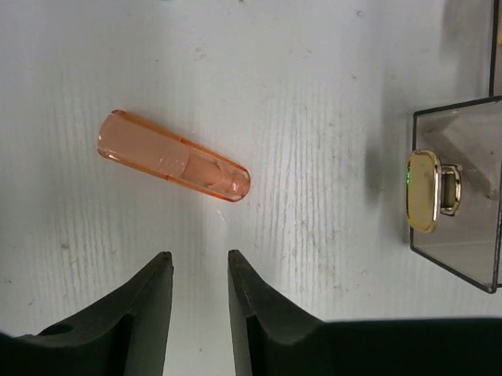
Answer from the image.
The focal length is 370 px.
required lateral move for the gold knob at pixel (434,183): right
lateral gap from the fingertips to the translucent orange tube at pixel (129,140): left 4 centimeters
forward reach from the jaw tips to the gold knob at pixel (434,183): 3 centimeters
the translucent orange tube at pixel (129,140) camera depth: 19 centimeters
